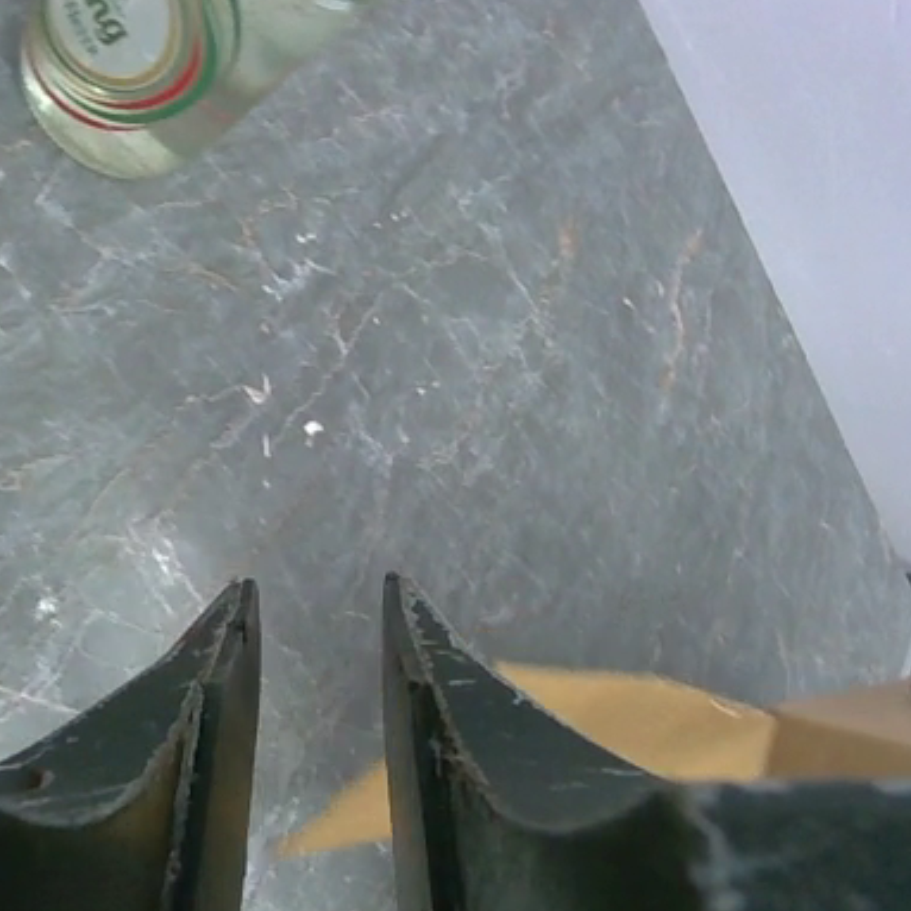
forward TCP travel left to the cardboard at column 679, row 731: 0.020 m
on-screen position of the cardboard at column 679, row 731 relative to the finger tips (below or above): below
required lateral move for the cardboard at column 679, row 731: right
